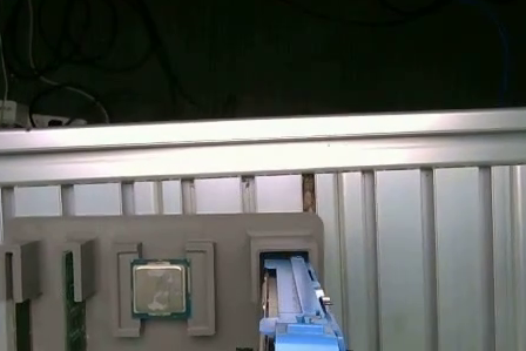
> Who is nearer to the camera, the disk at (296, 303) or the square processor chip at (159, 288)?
Pretty sure it's the disk.
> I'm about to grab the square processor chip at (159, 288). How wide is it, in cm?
That'd be about 3.6 cm.
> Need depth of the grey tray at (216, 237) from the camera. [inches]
About 11.8 in.
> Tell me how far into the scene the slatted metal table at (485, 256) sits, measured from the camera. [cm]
Somewhere near 31.2 cm.
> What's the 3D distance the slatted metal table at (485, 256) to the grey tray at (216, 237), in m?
About 0.181 m apart.
